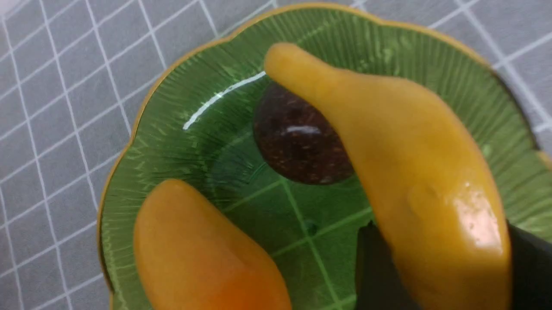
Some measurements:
For this image, is the camera closer to the point at [243, 51] or not, when compared with the mangosteen at pixel [297, 142]? Answer: No.
For this image, is the camera closer to the point at [503, 132] or not, when compared with the point at [300, 294]? Answer: Yes.
For this image, is the camera closer to the point at [253, 161] or not, when compared with the point at [352, 53]? Answer: No.
Straight-line distance, the mangosteen at pixel [297, 142] to the point at [253, 161] (cm)? Answer: 7.3
What depth does the camera see the point at [487, 34] at (cm)? Answer: 23.3
Depth of the point at [268, 137] from the viewer (cm)? Answer: 21.2
how far is the point at [487, 34] from the point at [243, 51] in real life
In cm, please. Answer: 14.8
What's the distance between the point at [352, 53] and the point at [503, 132] (cm)? Answer: 9.2
